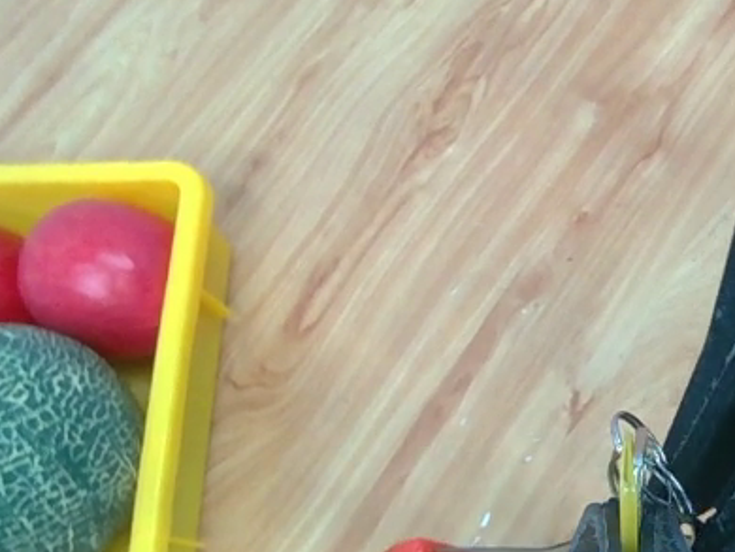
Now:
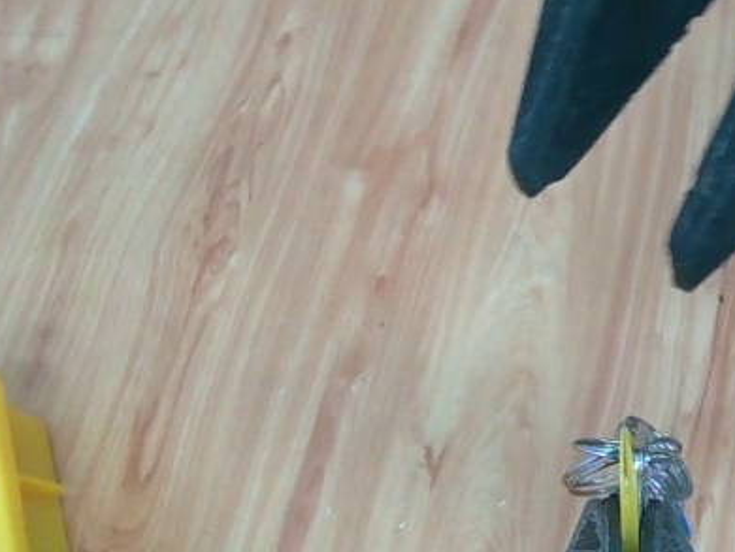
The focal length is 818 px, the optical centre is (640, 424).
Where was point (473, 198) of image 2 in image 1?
[697, 165]
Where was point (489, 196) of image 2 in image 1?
[712, 168]
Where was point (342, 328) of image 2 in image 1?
[531, 250]
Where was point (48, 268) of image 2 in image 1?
[278, 102]
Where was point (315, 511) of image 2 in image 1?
[451, 416]
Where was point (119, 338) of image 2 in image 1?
[322, 189]
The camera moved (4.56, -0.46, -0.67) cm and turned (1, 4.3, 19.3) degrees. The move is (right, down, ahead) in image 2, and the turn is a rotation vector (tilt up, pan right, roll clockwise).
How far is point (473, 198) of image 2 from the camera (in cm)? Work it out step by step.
In image 1: (697, 165)
Lens distortion: small
With the camera's turn undone = (697, 165) rotated by (-1, -4.3, -19.3) degrees = (551, 186)
Shift in x = 551 − 473 = 78 px
Pixels from centre = 551 − 640 = -89 px
Depth = (focal length × move right − pixels from centre × move ahead) ÷ shift = (818 × 4.56 − (-89) × (-0.67)) ÷ 78 = (3730.08 − 59.63) ÷ 78 = 3670.45 ÷ 78 = 47.1 cm
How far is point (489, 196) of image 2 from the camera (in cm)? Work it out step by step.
In image 1: (712, 168)
Lens distortion: small
With the camera's turn undone = (712, 168) rotated by (-1, -4.3, -19.3) degrees = (566, 184)
Shift in x = 566 − 489 = 77 px
Pixels from centre = 566 − 640 = -74 px
Depth = (focal length × move right − pixels from centre × move ahead) ÷ shift = (818 × 4.56 − (-74) × (-0.67)) ÷ 77 = (3730.08 − 49.58) ÷ 77 = 3680.5 ÷ 77 = 47.8 cm
